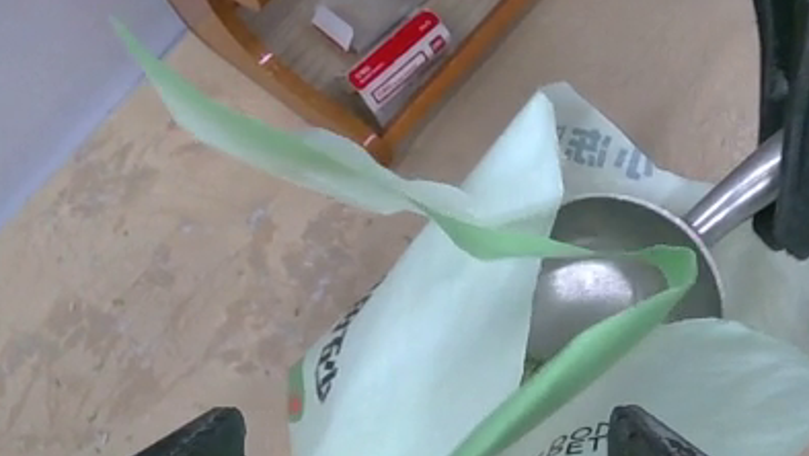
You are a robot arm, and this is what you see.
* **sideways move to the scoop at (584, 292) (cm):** right by 4.5
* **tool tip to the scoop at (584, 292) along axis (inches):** 3.4
